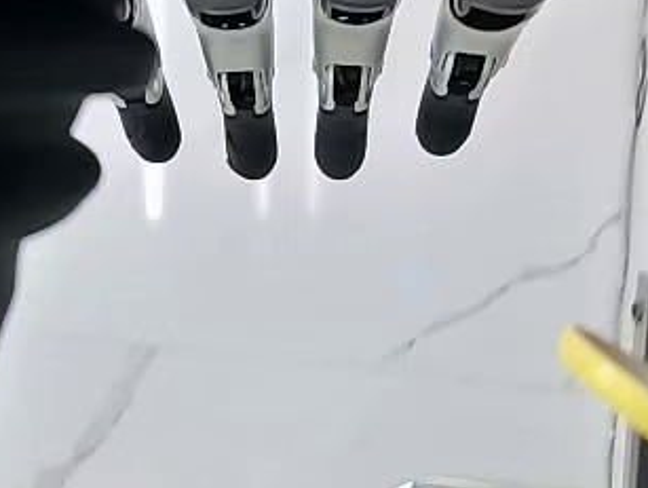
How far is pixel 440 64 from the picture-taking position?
15.7 cm

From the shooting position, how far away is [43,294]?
1.086 metres

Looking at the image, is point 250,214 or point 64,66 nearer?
point 64,66

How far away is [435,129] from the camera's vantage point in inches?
7.04

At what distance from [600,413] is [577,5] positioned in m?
0.516

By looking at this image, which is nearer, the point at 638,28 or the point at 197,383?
the point at 638,28

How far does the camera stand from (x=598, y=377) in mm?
535

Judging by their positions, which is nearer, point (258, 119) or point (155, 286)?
point (258, 119)

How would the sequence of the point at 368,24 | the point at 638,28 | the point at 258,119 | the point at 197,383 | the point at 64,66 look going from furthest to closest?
the point at 197,383 → the point at 638,28 → the point at 258,119 → the point at 368,24 → the point at 64,66

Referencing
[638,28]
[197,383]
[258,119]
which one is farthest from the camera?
[197,383]

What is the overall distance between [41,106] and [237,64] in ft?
0.296

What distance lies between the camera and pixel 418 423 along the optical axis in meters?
0.937

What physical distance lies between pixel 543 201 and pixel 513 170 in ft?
0.182

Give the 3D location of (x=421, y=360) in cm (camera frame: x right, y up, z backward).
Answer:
(13.4, -16.3, -92.9)

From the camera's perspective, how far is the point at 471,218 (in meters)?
0.900

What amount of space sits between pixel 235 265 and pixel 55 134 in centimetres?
93.4

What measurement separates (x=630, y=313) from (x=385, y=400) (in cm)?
33.6

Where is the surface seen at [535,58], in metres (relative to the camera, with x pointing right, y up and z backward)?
(0.268, 0.235, -0.869)

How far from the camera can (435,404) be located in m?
0.928

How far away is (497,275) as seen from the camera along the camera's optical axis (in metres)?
0.897

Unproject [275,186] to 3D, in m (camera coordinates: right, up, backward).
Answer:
(-0.071, 0.082, -0.965)

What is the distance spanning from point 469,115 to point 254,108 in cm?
5.5

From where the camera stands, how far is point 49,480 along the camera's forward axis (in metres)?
1.113
